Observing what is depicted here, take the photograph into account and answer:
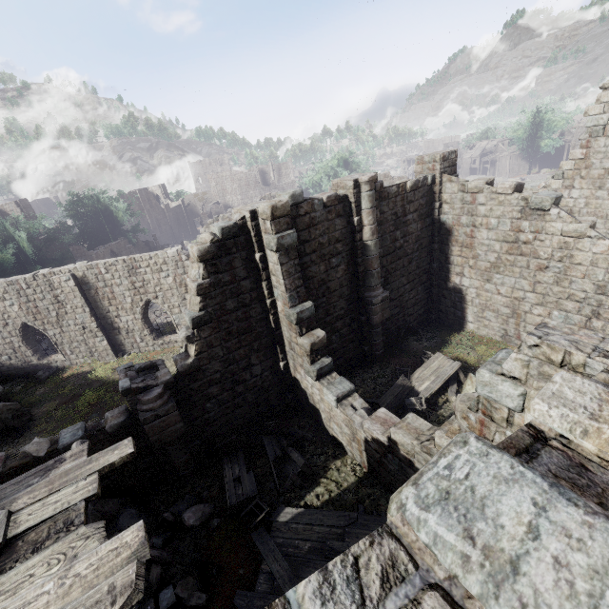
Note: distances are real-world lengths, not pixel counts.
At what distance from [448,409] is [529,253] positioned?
6.84m

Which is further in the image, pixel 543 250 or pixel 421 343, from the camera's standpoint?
pixel 421 343

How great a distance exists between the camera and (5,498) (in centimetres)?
385

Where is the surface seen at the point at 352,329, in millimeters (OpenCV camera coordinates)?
(2181, 1144, 13820)

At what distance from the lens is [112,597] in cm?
235

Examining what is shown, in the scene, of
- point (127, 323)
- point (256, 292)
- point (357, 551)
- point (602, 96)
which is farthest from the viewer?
point (127, 323)

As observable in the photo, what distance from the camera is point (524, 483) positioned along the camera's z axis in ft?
4.47

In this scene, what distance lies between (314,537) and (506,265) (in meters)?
12.2

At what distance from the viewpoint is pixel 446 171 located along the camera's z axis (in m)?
13.7

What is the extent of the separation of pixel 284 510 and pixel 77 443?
6.27 meters

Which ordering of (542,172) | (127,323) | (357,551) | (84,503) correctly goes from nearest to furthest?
(357,551) → (84,503) → (127,323) → (542,172)

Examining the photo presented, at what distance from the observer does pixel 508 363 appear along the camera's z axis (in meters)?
4.29

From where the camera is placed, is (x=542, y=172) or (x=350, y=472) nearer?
(x=350, y=472)

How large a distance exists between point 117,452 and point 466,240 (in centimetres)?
1467

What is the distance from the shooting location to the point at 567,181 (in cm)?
1420

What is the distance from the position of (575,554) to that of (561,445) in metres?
1.11

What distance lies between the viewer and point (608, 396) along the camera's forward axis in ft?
7.24

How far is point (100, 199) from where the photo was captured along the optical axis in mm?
39812

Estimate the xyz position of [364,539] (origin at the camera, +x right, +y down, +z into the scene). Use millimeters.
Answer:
(246, 957, 1242)

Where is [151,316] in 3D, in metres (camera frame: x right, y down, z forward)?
(-13.57, 1.06, 27.05)

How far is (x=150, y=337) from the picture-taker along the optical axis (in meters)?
20.4

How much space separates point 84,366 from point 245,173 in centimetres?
6250

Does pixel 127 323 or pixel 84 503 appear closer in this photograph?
pixel 84 503
